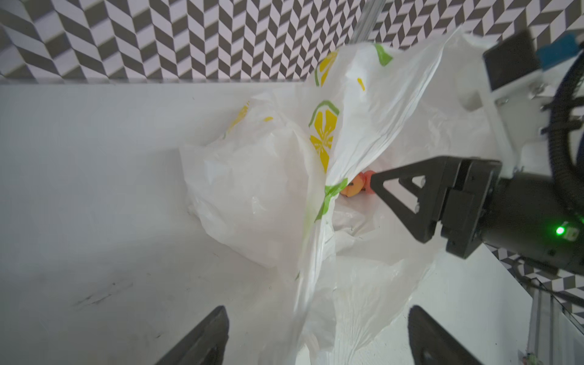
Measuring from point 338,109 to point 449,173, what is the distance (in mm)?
92

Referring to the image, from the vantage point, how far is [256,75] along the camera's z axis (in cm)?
46.3

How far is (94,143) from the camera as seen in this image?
0.251 m

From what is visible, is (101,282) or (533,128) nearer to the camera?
(533,128)

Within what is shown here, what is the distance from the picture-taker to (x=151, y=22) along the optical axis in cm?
29.6

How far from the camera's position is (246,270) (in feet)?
0.791

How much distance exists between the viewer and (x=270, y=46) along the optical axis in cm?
43.6

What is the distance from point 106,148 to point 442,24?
25.74 inches

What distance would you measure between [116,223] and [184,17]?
30.3 cm

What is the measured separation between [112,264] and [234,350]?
14.2 centimetres

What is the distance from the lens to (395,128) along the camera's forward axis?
0.164m

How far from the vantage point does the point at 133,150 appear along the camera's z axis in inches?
10.45

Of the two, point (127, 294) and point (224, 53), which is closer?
point (127, 294)

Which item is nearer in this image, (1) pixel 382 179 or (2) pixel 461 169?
(2) pixel 461 169

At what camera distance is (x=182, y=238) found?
0.233m

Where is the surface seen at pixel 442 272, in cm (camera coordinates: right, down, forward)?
(23.8, 12.8, 37.2)

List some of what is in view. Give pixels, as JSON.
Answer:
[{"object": "bag", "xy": [252, 195]}]

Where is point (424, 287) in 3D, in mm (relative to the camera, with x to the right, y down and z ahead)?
(186, 139, 338)
